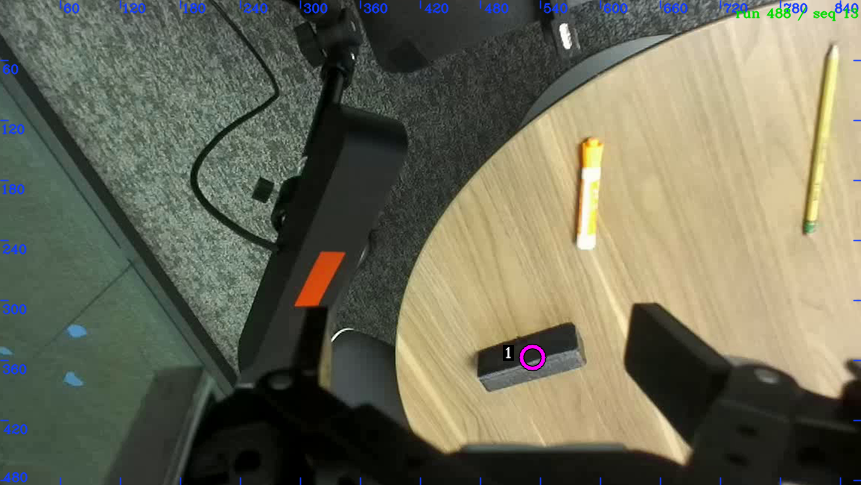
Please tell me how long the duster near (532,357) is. Somewhere around 0.135 metres.
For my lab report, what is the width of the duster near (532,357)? Looks like 0.055 metres.
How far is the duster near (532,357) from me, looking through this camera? The camera is 0.667 metres from the duster near (532,357).
